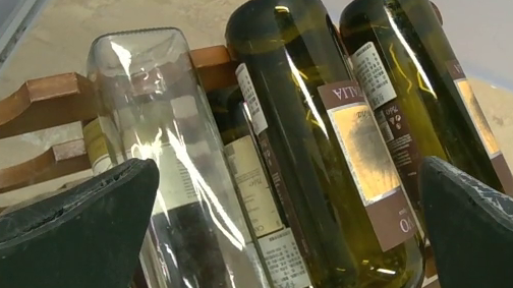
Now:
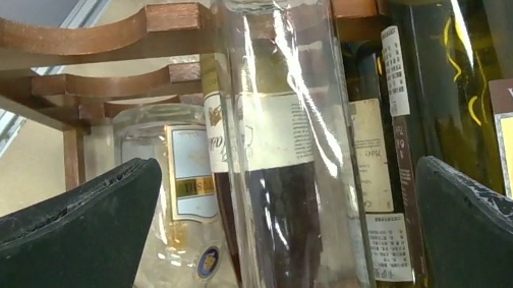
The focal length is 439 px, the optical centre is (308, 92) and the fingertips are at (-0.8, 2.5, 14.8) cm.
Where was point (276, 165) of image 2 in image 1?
[170, 207]
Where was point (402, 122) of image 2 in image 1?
[265, 138]
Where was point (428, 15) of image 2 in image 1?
[267, 53]
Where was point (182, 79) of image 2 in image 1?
[68, 157]
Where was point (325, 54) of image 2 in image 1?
[194, 102]
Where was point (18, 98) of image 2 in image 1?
out of view
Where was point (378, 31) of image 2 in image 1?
[233, 72]
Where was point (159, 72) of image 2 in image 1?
[42, 156]
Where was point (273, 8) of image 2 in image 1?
[144, 71]
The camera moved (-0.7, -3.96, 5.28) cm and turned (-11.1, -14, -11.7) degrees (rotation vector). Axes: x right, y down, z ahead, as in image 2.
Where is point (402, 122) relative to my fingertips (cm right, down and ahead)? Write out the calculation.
In image 1: (265, 138)
Lens distortion: small
Without the rotation = (265, 138) rotated by (11.1, 14, 11.7) degrees = (373, 54)
Shift in y = 54 - 122 = -68 px
Pixels from centre = 54 - 92 = -38 px
Depth = (focal length * move down - pixels from centre * move ahead) / shift = (439 * (-3.96) - (-38) * 5.28) / (-68) = (-1738.44 - (-200.64)) / (-68) = -1537.8 / (-68) = 22.6 cm
Right of the camera = (x - centre x) * depth / focal length = (402 - 308) * 22.6 / 439 = 4.8 cm
Down from the camera = (y - centre y) * depth / focal length = (122 - 92) * 22.6 / 439 = 1.5 cm
Offset = (right, down, depth) - fingertips = (4.8, 1.5, 22.6) - (-0.8, 2.5, 14.8) = (5.6, -1.0, 7.8) cm
Would closing now pinch that exact spot? no
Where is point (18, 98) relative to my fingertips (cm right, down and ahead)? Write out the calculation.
In image 1: out of view, so can't triangulate
Estimated depth ~ 27.9 cm
Right of the camera ~ -18.7 cm
Down from the camera ~ 0.4 cm
Offset = (right, down, depth) - fingertips = (-18.7, 0.4, 27.9) - (-0.8, 2.5, 14.8) = (-17.9, -2.1, 13.1) cm
Would closing now pinch that exact spot? no
